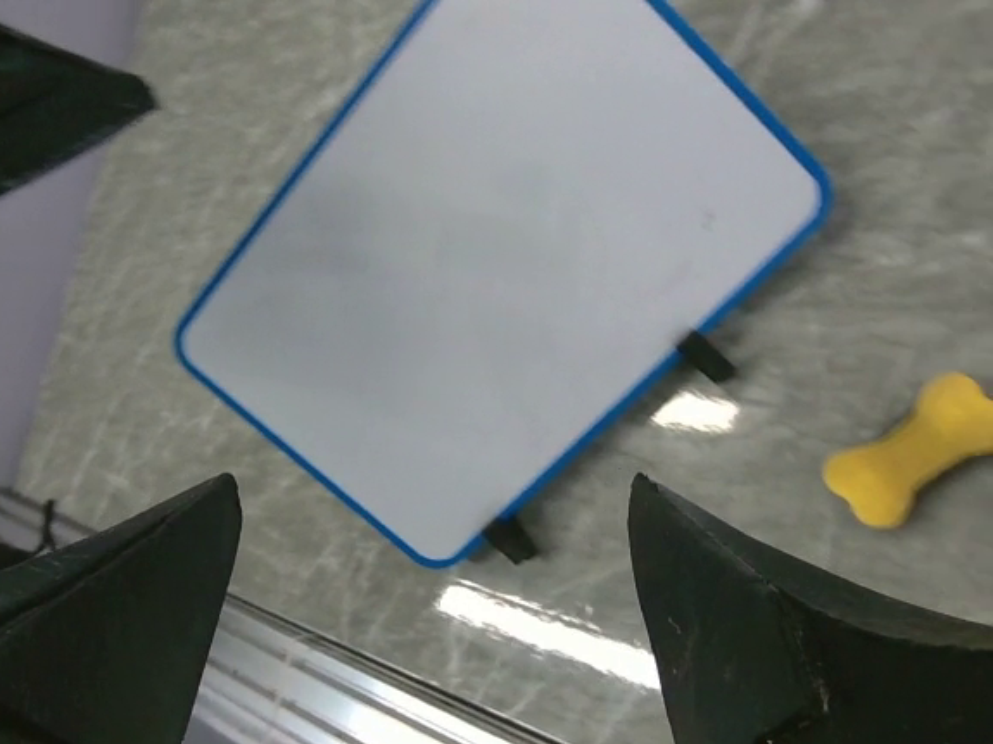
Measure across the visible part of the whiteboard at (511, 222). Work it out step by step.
Physical size: about 29.7 cm
Opposite edges: (285, 450), (696, 38)
Apparent size = sqrt((696 - 285)^2 + (450 - 38)^2) = 582 px
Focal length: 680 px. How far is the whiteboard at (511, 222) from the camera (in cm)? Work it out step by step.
Depth = focal length * physical size / apparent size = 680 * 29.7 / 582 = 34.7 cm
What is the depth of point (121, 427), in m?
0.661
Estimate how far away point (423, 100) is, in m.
0.325
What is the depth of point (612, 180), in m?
0.330
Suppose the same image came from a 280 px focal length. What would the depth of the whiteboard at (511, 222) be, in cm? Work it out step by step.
Depth = focal length * physical size / apparent size = 280 * 29.7 / 582 = 14.3 cm
